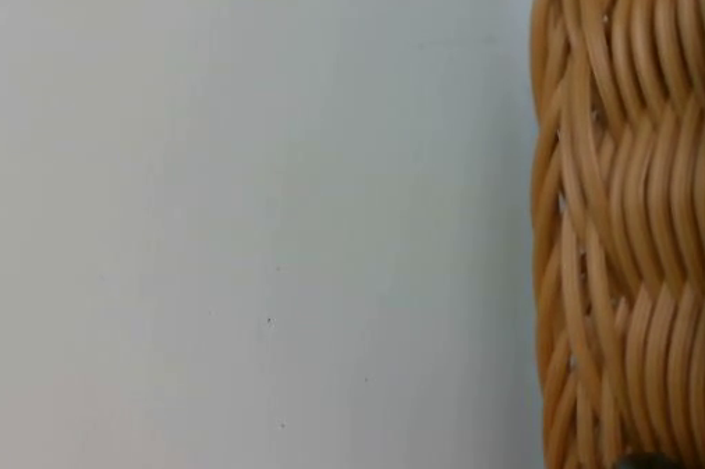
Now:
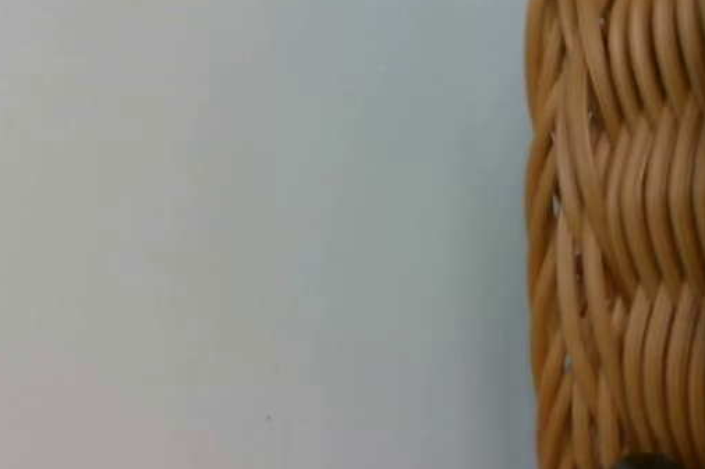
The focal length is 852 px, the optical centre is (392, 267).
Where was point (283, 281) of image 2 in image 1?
[288, 190]
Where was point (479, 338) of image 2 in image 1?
[488, 256]
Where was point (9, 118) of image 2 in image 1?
[1, 7]
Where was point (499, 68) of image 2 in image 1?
out of view
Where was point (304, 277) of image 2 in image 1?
[310, 187]
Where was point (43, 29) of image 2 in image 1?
out of view
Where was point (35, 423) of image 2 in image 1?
[33, 326]
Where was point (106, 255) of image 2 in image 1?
[105, 155]
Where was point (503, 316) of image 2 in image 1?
[513, 234]
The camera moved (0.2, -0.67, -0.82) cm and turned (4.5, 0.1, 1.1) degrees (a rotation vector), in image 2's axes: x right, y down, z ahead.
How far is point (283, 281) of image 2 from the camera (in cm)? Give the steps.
Match in image 1: (288, 190)
Lens distortion: small
Corrected for the turn = (288, 190) rotated by (-4.5, -0.1, -1.1) degrees = (286, 259)
Shift in y = 259 - 281 = -22 px
Pixels from centre = 259 - 267 = -8 px
Depth = (focal length · move down - pixels from centre · move ahead) / shift = (852 · (-0.67) - (-8) · (-0.82)) / (-22) = (-570.84 - 6.56) / (-22) = -577.4 / (-22) = 26.2 cm
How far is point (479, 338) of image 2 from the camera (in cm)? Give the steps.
Match in image 1: (488, 256)
Lens distortion: small
Corrected for the turn = (488, 256) rotated by (-4.5, -0.1, -1.1) degrees = (487, 321)
Shift in y = 321 - 338 = -17 px
Pixels from centre = 321 - 267 = 54 px
Depth = (focal length · move down - pixels from centre · move ahead) / shift = (852 · (-0.67) - 54 · (-0.82)) / (-17) = (-570.84 - (-44.28)) / (-17) = -526.56 / (-17) = 31.0 cm
